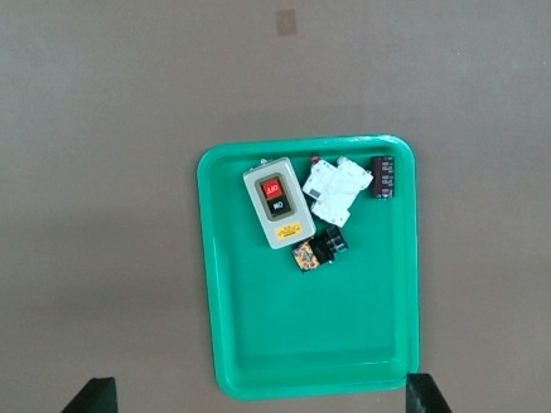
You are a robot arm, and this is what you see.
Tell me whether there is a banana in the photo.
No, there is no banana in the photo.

The surface at 401,336: less than 0.3m from camera?
no

What's the depth to the surface at 188,356? A rough figure will do.
Its depth is about 0.66m.

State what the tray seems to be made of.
The tray seems to be made of plastic.

Tell me the distance from the viewpoint to the green tray at 317,333. A rough figure will do.
Its depth is about 0.65m.

Where along the depth axis is the surface at 164,343, counting from the camera? A rough figure will do.
Approximately 0.65m.

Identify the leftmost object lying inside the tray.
It is a grey switch box with a red button and a black button.

